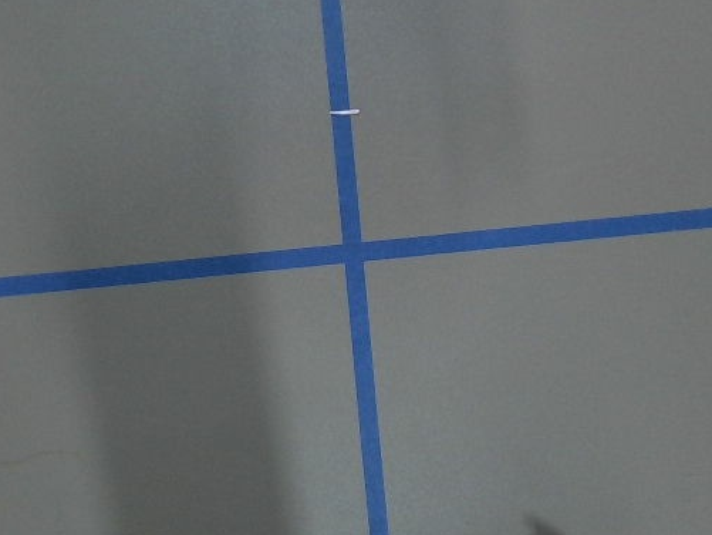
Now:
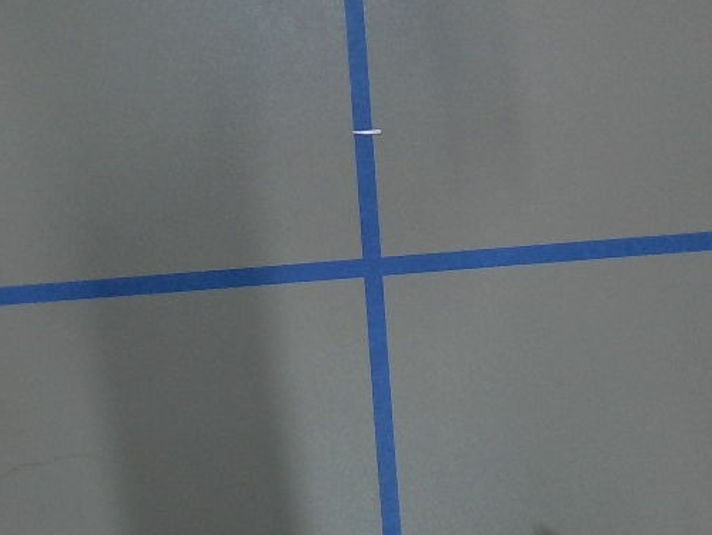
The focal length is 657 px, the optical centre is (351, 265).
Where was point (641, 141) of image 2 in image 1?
[630, 116]
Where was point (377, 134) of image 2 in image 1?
[355, 114]
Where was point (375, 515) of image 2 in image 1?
[361, 507]
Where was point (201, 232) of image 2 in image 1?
[174, 220]
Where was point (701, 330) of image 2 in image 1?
[693, 311]
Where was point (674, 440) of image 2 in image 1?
[667, 424]
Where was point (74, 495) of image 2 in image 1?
[51, 493]
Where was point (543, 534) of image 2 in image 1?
[533, 523]
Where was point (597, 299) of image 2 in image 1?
[586, 281]
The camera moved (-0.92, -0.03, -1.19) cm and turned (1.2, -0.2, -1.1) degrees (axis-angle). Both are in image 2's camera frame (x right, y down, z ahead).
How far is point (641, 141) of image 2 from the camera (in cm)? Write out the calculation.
Match in image 1: (630, 116)
Lens distortion: small
Corrected for the turn = (630, 116) rotated by (-1.2, 0.2, 1.1) degrees = (634, 136)
Shift in x = 634 - 641 = -7 px, too small to triangulate
Estimated depth ~ 34.7 cm
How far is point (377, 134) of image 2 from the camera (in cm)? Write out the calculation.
Match in image 1: (355, 114)
Lens distortion: small
Corrected for the turn = (355, 114) rotated by (-1.2, 0.2, 1.1) degrees = (360, 129)
Shift in x = 360 - 377 = -17 px
Pixels from centre = 360 - 351 = 9 px
Depth = (focal length * move right - pixels from centre * move ahead) / shift = (657 * (-0.92) - 9 * (-1.19)) / (-17) = (-604.44 - (-10.71)) / (-17) = -593.73 / (-17) = 34.9 cm
